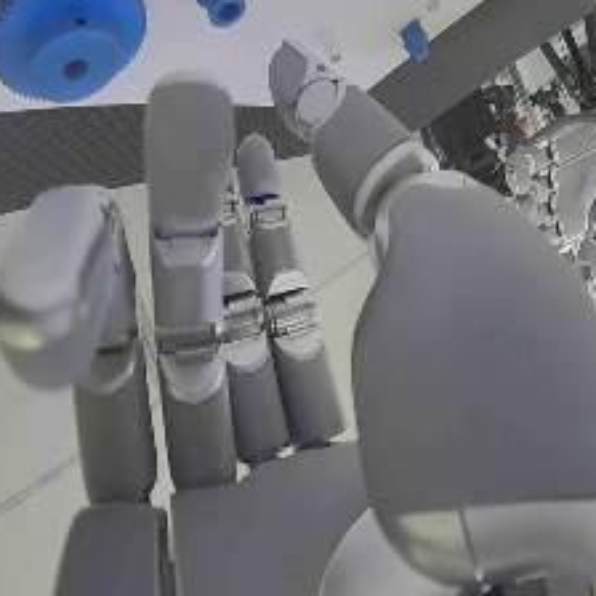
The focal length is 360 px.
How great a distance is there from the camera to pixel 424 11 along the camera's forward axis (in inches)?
9.24

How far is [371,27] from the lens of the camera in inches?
9.02

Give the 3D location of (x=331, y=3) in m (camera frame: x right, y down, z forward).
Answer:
(0.016, -0.140, 0.186)

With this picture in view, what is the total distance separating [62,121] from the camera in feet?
0.558

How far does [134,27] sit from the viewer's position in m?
0.118

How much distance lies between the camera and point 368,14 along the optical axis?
0.211 m

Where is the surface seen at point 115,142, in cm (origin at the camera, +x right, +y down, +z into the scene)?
(-12.5, -7.9, 21.9)

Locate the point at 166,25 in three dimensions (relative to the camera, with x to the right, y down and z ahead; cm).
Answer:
(-6.5, -9.9, 14.4)

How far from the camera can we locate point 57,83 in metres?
0.109

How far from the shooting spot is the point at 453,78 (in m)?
0.451

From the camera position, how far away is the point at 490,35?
351 mm

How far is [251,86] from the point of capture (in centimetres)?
23.2
